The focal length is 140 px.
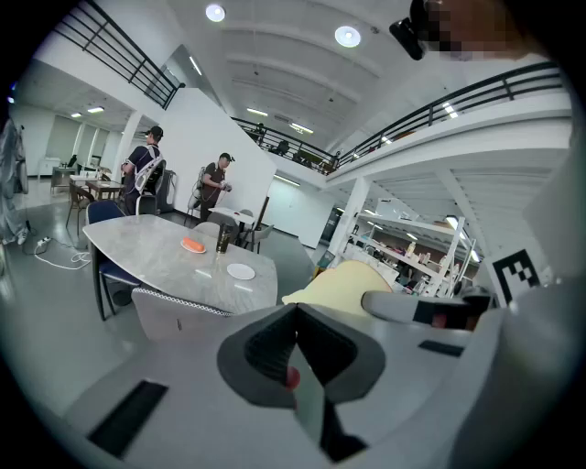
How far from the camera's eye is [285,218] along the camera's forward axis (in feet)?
17.936

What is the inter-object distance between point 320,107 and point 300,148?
1.750m

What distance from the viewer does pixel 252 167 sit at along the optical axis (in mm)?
3069

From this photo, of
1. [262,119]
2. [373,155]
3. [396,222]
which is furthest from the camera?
[262,119]

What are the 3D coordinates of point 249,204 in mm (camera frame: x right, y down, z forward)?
(-1074, -749, 3263)

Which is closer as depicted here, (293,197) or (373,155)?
(373,155)

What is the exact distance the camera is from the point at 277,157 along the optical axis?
14.210ft

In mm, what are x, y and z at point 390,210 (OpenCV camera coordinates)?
(1374, -355, 1710)

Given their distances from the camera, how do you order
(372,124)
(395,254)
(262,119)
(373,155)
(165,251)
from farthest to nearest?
(262,119) → (372,124) → (373,155) → (395,254) → (165,251)

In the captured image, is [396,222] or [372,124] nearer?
[396,222]

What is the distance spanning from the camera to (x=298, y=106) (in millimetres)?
4166

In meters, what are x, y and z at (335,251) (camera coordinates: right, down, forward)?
(0.860, 0.331, 2.738)

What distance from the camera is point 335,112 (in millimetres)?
3828

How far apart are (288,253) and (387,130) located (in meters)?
3.953

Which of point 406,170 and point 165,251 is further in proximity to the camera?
point 406,170

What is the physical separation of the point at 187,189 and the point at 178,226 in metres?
2.979

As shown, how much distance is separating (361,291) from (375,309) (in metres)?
0.030

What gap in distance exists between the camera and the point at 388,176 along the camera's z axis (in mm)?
2055

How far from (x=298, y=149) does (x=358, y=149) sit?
2110mm

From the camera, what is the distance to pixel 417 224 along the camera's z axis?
132.8 centimetres

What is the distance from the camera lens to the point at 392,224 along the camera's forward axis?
184.1 centimetres

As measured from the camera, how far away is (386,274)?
143.5cm

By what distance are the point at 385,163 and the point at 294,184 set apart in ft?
12.144
